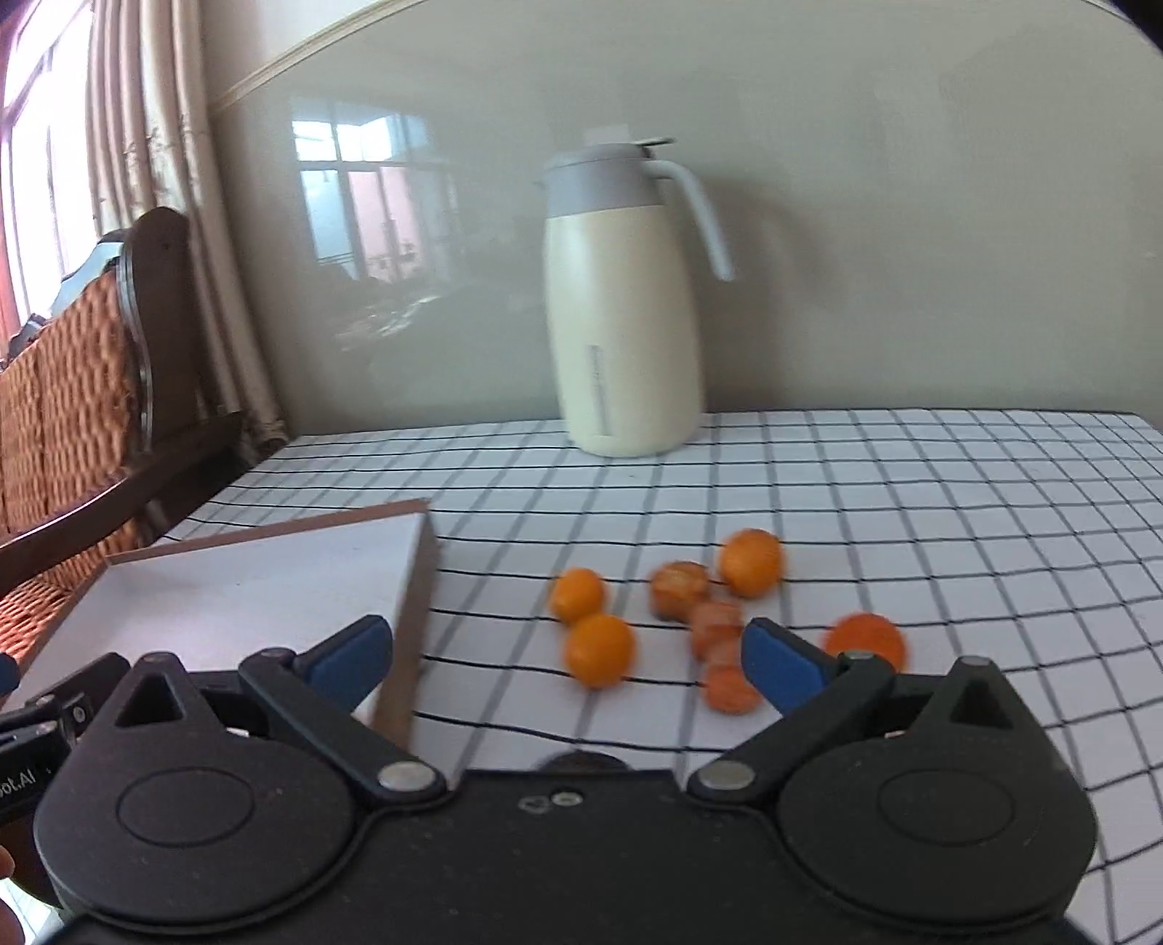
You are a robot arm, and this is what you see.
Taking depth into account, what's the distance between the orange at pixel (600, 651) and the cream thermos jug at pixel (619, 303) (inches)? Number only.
11.2
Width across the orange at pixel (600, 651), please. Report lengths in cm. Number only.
3.3
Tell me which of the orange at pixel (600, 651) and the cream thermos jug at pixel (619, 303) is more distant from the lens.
cream thermos jug
